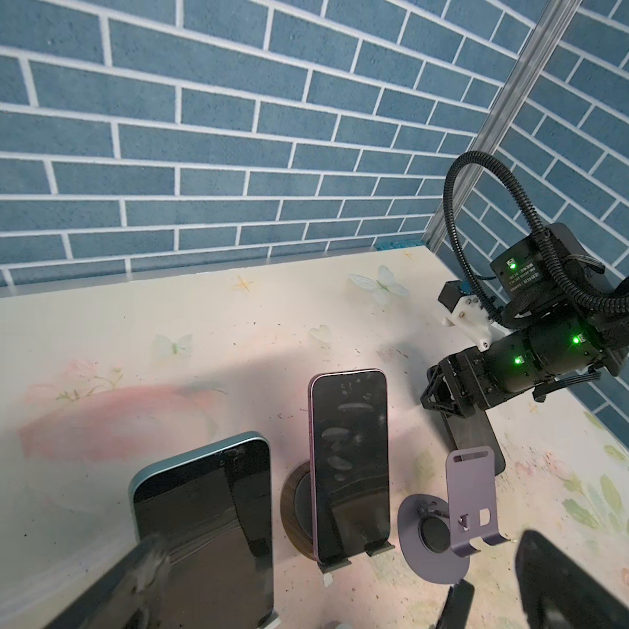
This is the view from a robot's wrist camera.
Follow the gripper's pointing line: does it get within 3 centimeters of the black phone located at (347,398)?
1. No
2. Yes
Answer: 1. No
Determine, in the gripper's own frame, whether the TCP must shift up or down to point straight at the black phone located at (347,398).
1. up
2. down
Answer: 2. down
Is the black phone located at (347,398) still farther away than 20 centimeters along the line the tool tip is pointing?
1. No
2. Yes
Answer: 1. No
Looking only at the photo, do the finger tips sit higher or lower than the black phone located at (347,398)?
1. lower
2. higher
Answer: 1. lower
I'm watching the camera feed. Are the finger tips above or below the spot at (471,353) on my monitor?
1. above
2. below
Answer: 2. below
